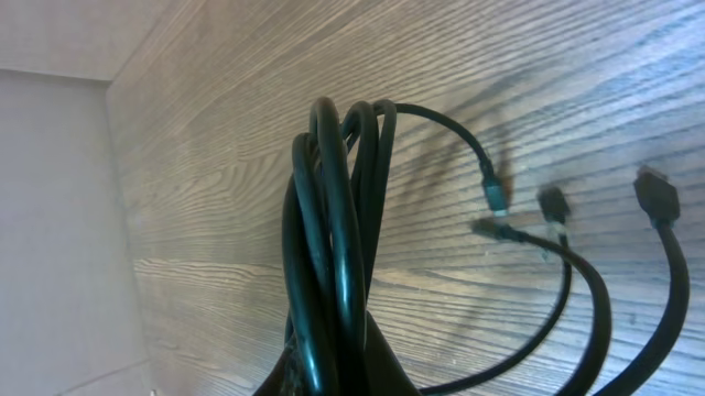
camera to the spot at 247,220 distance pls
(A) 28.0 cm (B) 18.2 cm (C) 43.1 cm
(C) 43.1 cm
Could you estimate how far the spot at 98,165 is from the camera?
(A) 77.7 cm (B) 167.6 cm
(A) 77.7 cm
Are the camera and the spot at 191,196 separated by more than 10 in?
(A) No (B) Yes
(B) Yes
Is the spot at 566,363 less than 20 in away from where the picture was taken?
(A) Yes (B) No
(A) Yes
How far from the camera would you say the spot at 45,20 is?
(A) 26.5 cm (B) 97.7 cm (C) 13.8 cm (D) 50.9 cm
(D) 50.9 cm
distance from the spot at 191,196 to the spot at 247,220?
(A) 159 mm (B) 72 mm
(A) 159 mm
